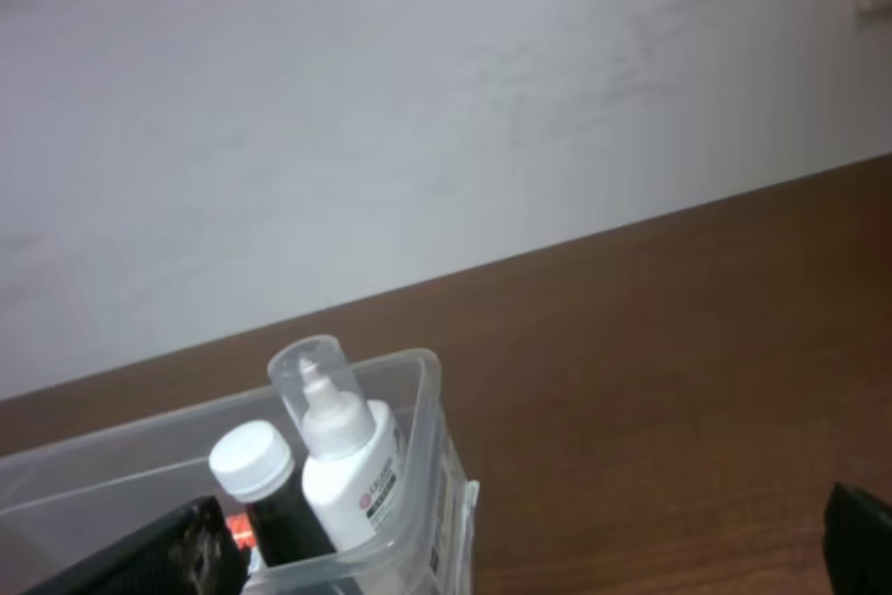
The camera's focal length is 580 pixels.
Q1. How far laterally do the gripper fingers have to travel to be aligned with the container at [41, 505]?
(A) right: 297 millimetres (B) left: 297 millimetres
A1. (B)

Q2. Tell me the along-axis distance from the gripper's tips to the container at [41, 505].
(A) 207 millimetres (B) 104 millimetres
A2. (A)

